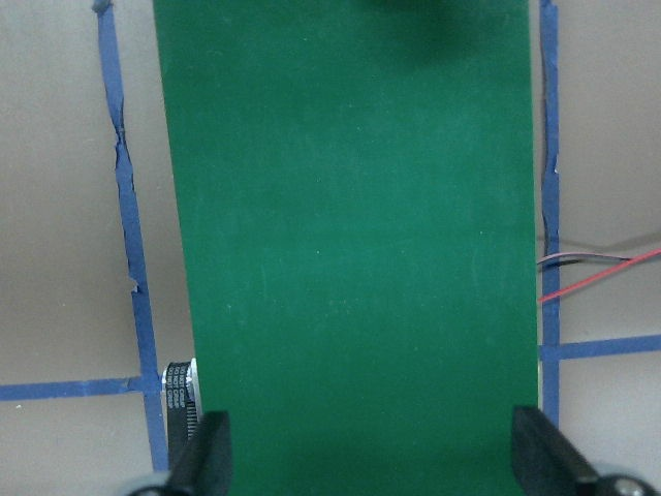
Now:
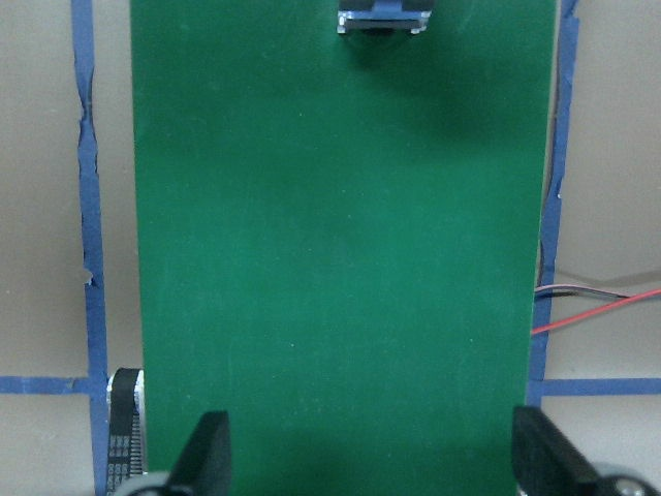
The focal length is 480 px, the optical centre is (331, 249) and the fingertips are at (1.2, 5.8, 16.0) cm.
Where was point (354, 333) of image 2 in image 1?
[372, 316]
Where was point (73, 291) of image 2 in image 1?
[122, 300]
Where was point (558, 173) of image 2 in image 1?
[552, 149]
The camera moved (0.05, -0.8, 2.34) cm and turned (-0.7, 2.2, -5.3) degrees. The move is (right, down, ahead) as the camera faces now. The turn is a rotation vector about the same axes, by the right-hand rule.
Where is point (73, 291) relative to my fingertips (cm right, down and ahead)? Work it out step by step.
Same point in image 1: (122, 300)
Lens distortion: small
Without the rotation = (122, 300) rotated by (0.7, -2.2, 5.3) degrees = (96, 274)
Shift in x = 96 - 73 = 23 px
Pixels from centre = 96 - 331 = -235 px
Depth = (focal length * move right - pixels from centre * move ahead) / shift = (480 * 0.05 - (-235) * 2.34) / 23 = (24 - (-549.9)) / 23 = 573.9 / 23 = 25.0 cm
Right of the camera = (x - centre x) * depth / focal length = (73 - 331) * 25.0 / 480 = -13.4 cm
Down from the camera = (y - centre y) * depth / focal length = (291 - 249) * 25.0 / 480 = 2.2 cm
From the fingertips = (right, down, depth) - fingertips = (-13.4, 2.2, 25.0) - (1.2, 5.8, 16.0) = (-14.6, -3.6, 9.0) cm
Would closing now pinch that exact spot? no
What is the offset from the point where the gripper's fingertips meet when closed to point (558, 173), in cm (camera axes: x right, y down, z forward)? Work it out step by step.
Same point in image 1: (552, 149)
Lens distortion: small
Without the rotation = (552, 149) rotated by (0.7, -2.2, 5.3) degrees = (539, 164)
Shift in x = 539 - 558 = -19 px
Pixels from centre = 539 - 331 = 208 px
Depth = (focal length * move right - pixels from centre * move ahead) / shift = (480 * 0.05 - 208 * 2.34) / (-19) = (24 - 486.72) / (-19) = -462.72 / (-19) = 24.4 cm
Right of the camera = (x - centre x) * depth / focal length = (558 - 331) * 24.4 / 480 = 11.5 cm
Down from the camera = (y - centre y) * depth / focal length = (173 - 249) * 24.4 / 480 = -3.9 cm
From the fingertips = (right, down, depth) - fingertips = (11.5, -3.9, 24.4) - (1.2, 5.8, 16.0) = (10.3, -9.7, 8.4) cm
Would closing now pinch that exact spot? no
